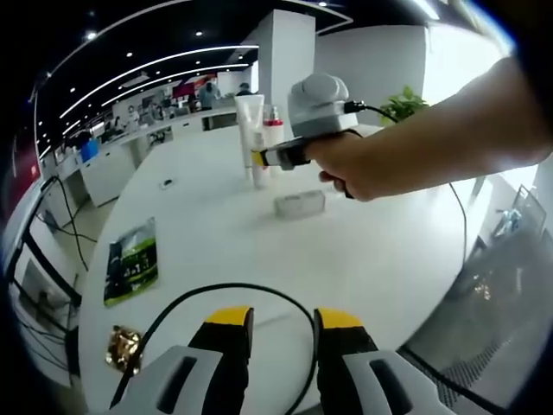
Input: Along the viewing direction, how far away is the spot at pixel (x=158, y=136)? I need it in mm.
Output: Somewhere near 3270 millimeters.
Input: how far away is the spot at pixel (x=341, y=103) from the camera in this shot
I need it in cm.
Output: 16.6 centimeters from the camera.
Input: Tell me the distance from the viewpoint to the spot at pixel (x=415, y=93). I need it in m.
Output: I'd estimate 0.672 meters.
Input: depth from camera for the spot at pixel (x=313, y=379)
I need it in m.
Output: Around 0.121 meters.
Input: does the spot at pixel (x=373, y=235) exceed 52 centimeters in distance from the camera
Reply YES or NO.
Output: NO.
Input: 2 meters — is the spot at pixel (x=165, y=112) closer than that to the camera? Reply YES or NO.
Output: NO.
